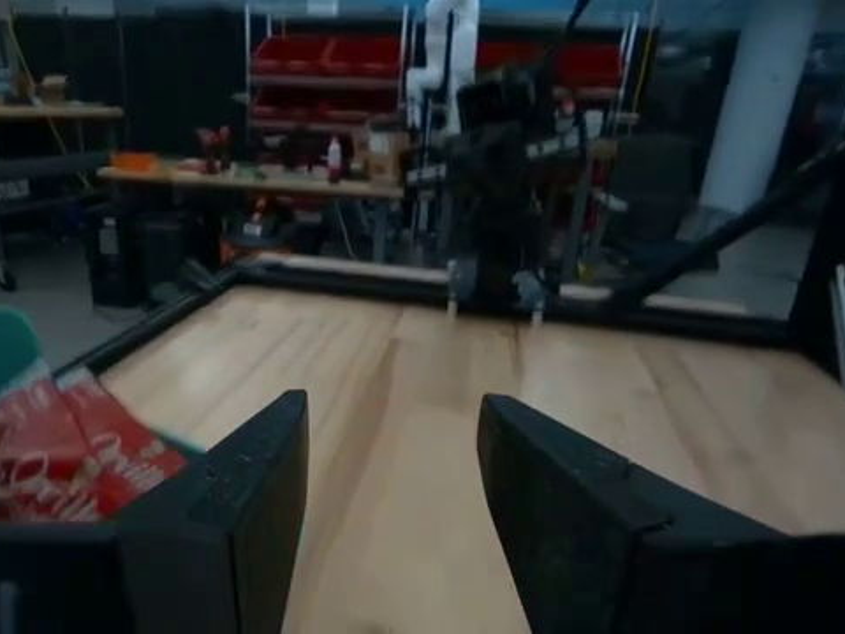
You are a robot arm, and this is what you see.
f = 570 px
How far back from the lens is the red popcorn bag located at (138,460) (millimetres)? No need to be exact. 279
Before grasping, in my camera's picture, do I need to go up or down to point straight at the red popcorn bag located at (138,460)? down
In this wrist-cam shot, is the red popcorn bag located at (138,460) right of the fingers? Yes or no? no
